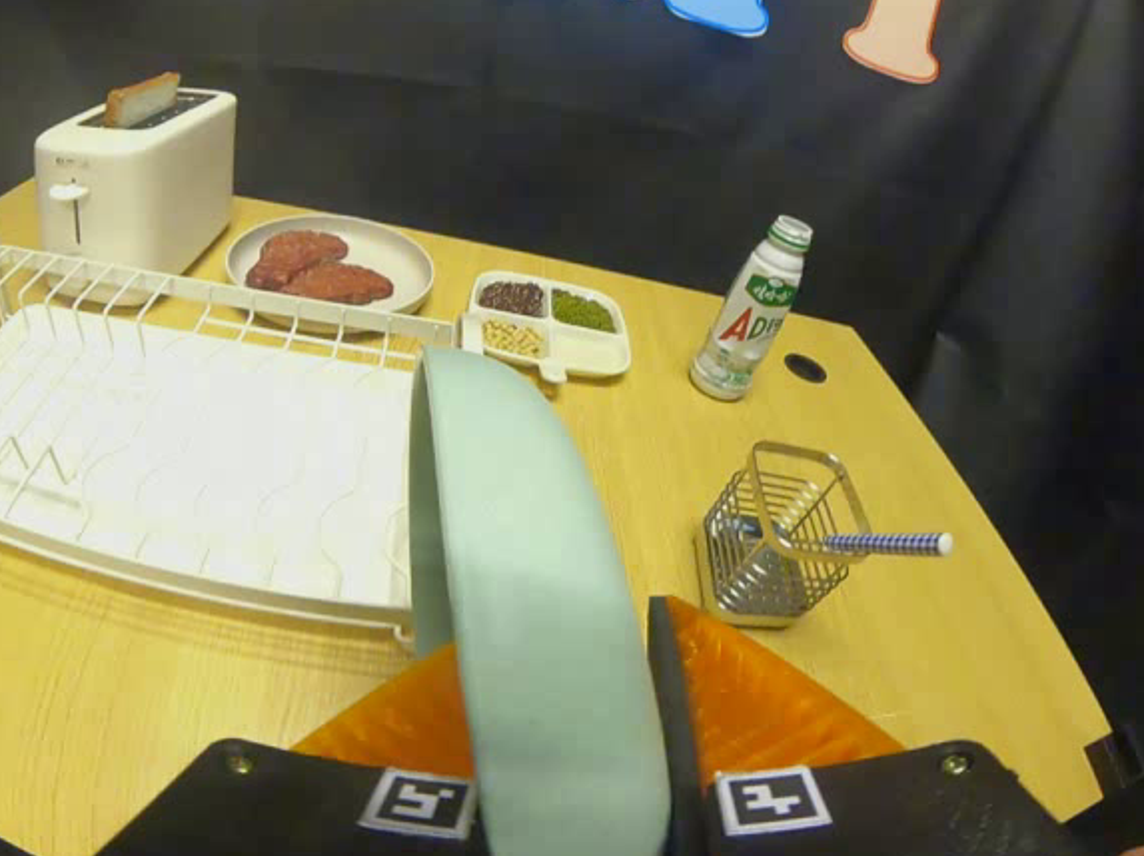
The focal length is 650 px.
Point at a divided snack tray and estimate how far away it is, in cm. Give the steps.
Position in the image: (550, 324)
Edges: (465, 313), (627, 346)
Size in pixels = sqrt((627 - 465)^2 + (346 - 313)^2) = 165 px
Physical size: about 15.8 cm
Depth = focal length * physical size / size in pixels = 650 * 15.8 / 165 = 62.2 cm
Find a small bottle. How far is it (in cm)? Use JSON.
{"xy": [753, 310], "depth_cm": 56.5}
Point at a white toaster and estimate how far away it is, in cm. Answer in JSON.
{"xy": [136, 180], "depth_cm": 38.3}
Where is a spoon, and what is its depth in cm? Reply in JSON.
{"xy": [883, 541], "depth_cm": 32.0}
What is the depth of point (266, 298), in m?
0.41
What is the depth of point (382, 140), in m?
0.76
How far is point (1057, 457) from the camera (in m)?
0.79
